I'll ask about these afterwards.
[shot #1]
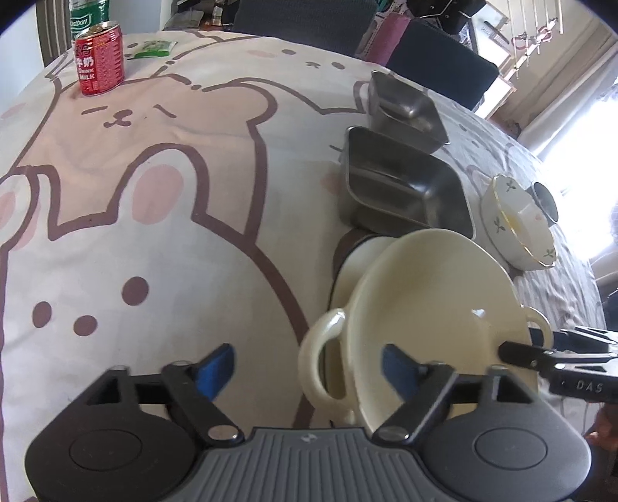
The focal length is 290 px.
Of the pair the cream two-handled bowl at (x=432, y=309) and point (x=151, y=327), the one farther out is the cream two-handled bowl at (x=432, y=309).
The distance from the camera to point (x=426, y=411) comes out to 6.5cm.
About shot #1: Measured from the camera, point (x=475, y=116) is 49.7cm away.
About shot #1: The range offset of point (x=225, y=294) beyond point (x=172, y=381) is 11.8cm.
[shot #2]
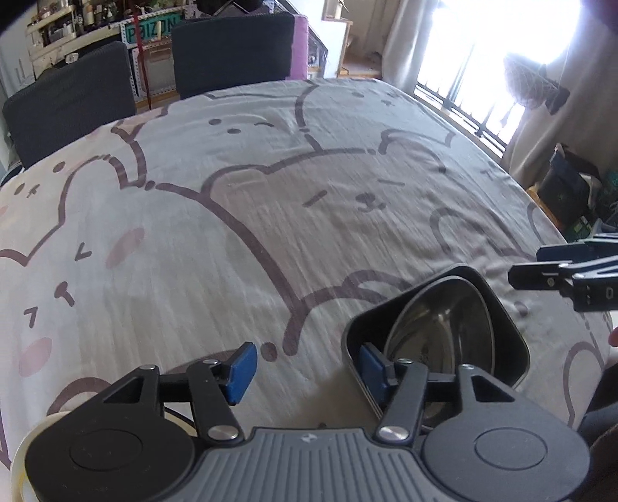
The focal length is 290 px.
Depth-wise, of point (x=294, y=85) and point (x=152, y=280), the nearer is point (x=152, y=280).
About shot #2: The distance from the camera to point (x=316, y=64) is 178.8cm.
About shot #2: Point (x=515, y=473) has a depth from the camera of 3.8cm.
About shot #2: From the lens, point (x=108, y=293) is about 20.9cm away.
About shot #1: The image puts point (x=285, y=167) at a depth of 25.8cm.
